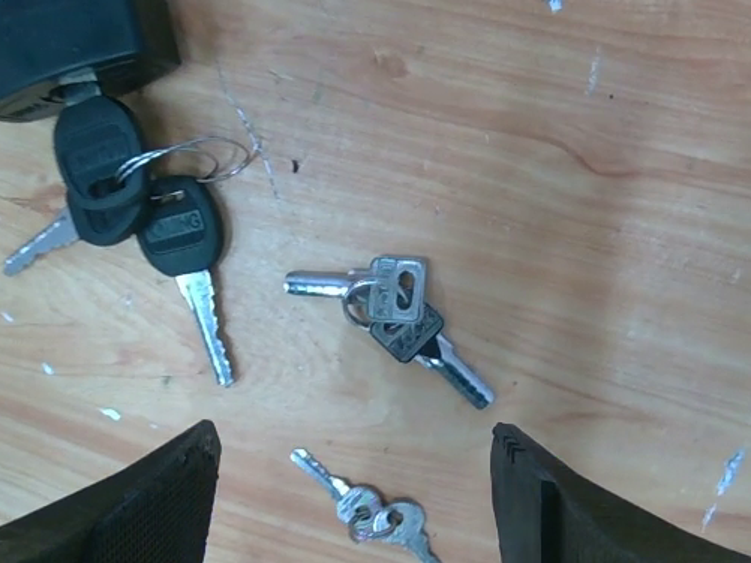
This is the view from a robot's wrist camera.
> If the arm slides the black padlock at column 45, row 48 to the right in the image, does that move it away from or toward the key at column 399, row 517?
Toward
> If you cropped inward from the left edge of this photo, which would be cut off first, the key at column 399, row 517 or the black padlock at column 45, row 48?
The black padlock
